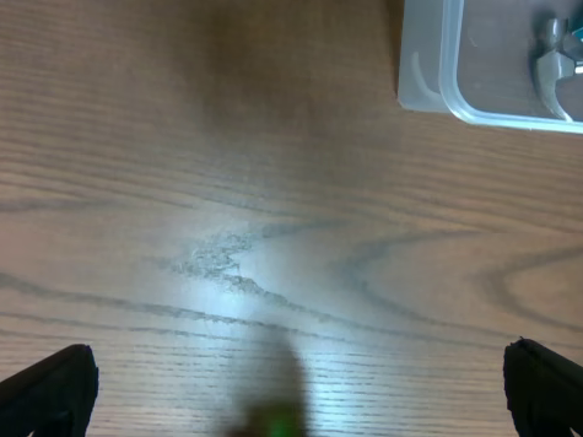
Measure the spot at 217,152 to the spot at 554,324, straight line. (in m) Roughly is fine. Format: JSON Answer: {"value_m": 0.28}
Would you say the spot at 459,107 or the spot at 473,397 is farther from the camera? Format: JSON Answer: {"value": "spot at 473,397"}
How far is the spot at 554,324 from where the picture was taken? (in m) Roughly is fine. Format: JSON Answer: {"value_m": 0.30}
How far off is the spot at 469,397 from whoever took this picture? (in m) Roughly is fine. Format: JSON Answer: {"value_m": 0.31}
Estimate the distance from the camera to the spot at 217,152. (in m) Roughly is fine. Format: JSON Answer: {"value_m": 0.26}
